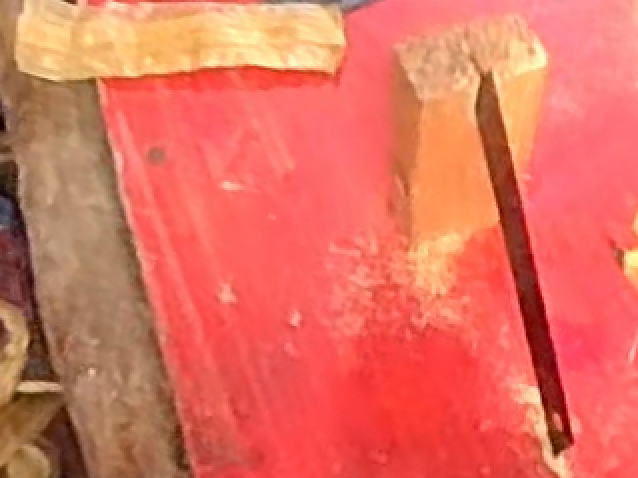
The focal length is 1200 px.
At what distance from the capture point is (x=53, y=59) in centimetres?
37.2

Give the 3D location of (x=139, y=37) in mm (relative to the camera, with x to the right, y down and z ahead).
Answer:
(-54, -62, 378)

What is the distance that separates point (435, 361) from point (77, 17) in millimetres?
157

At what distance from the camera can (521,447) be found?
1.020 feet

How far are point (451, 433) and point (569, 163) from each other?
90 mm

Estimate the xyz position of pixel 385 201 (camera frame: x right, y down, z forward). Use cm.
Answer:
(1.9, -1.1, 34.6)

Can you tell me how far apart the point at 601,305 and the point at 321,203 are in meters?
0.084

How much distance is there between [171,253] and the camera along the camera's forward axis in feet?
1.128

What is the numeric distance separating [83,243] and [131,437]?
62mm

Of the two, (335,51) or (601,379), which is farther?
(335,51)

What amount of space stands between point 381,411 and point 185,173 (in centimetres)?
9.2

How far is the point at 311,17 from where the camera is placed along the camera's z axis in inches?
14.95

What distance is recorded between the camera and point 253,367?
0.325 m

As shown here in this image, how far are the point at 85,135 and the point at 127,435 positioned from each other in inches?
3.76

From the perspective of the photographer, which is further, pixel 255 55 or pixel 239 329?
pixel 255 55

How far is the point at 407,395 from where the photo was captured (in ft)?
1.048

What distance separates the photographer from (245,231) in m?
0.346

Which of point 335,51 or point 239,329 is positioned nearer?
point 239,329

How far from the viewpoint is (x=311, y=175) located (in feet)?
1.151

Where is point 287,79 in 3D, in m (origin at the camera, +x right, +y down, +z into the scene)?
(-0.009, -0.048, 0.365)

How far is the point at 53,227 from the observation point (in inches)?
14.28
